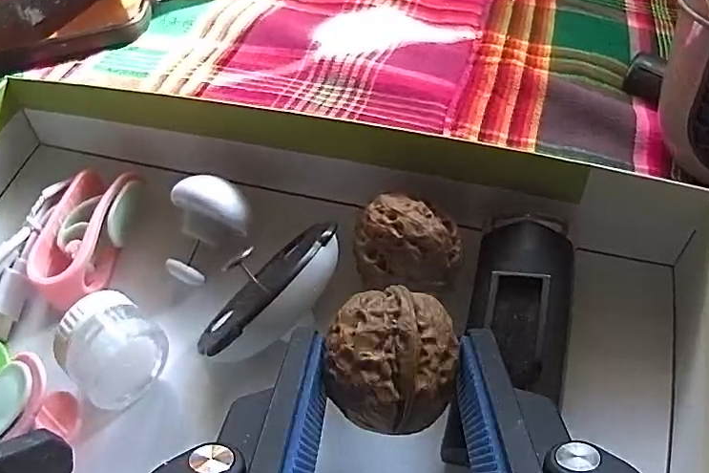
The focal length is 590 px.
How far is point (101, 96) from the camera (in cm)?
17.6
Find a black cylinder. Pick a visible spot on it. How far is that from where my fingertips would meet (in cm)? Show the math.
Where the fingertips would meet: at (391, 360), depth: about 12.9 cm
Black cylinder: at (526, 294), depth: about 13.7 cm
Ahead = object depth - fingertip depth = 13.7 - 12.9 = 0.8 cm
Right of the fingertips: about 3.2 cm
Down from the fingertips: about -1.3 cm
Distance = sqrt(ahead^2 + right^2 + down^2) = sqrt(0.8^2 + 3.2^2 + (-1.3)^2) = 3.5 cm
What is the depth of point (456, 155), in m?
0.155
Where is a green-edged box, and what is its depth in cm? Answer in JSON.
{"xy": [705, 282], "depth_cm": 13.5}
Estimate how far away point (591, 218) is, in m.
0.157
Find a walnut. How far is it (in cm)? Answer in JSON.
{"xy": [385, 357], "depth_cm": 10.6}
